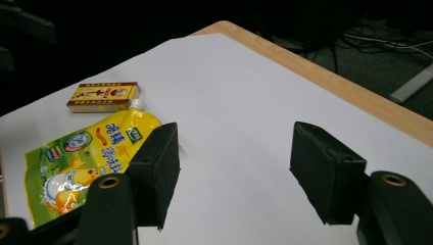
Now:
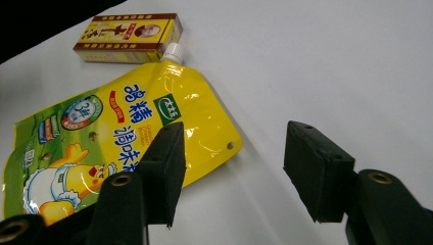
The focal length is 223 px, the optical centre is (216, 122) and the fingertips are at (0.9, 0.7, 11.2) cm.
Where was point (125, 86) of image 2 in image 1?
[106, 124]
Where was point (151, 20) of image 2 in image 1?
[121, 86]
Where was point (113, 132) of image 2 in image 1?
[101, 150]
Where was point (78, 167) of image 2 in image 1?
[80, 170]
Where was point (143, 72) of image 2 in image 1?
[117, 116]
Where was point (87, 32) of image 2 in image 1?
[75, 94]
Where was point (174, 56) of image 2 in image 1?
[136, 106]
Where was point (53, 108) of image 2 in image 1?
[55, 142]
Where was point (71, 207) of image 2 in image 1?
[78, 193]
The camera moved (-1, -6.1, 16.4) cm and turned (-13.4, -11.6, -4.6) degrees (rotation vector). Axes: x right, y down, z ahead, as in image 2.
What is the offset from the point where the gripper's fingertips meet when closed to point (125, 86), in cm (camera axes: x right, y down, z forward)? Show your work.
In image 1: (106, 124)
Lens distortion: small
Corrected for the turn = (106, 124) rotated by (13.4, 11.6, 4.6) degrees = (158, 66)
Parallax in x = 158 - 125 = 33 px
Pixels from centre = 158 - 216 = -58 px
Depth = (focal length · move right - pixels from centre · move ahead) / parallax = (223 · (-1) - (-58) · 16.4) / 33 = (-223 - (-951.2)) / 33 = 728.2 / 33 = 22.1 cm
Right of the camera = (x - centre x) · depth / focal length = (125 - 216) · 22.1 / 223 = -9.0 cm
Down from the camera = (y - centre y) · depth / focal length = (86 - 122) · 22.1 / 223 = -3.6 cm
Offset = (right, down, depth) - fingertips = (-9.0, -3.6, 22.1) - (0.9, 0.7, 11.2) = (-9.9, -4.3, 10.9) cm
Between the fingers? no
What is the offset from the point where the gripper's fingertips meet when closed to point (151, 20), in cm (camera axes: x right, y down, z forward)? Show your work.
In image 1: (121, 86)
Lens distortion: small
Corrected for the turn = (121, 86) rotated by (13.4, 11.6, 4.6) degrees = (171, 27)
Parallax in x = 171 - 151 = 20 px
Pixels from centre = 171 - 216 = -45 px
Depth = (focal length · move right - pixels from centre · move ahead) / parallax = (223 · (-1) - (-45) · 16.4) / 20 = (-223 - (-738)) / 20 = 515 / 20 = 25.8 cm
Right of the camera = (x - centre x) · depth / focal length = (151 - 216) · 25.8 / 223 = -7.5 cm
Down from the camera = (y - centre y) · depth / focal length = (20 - 122) · 25.8 / 223 = -11.8 cm
Offset = (right, down, depth) - fingertips = (-7.5, -11.8, 25.8) - (0.9, 0.7, 11.2) = (-8.4, -12.5, 14.6) cm
Between the fingers? no
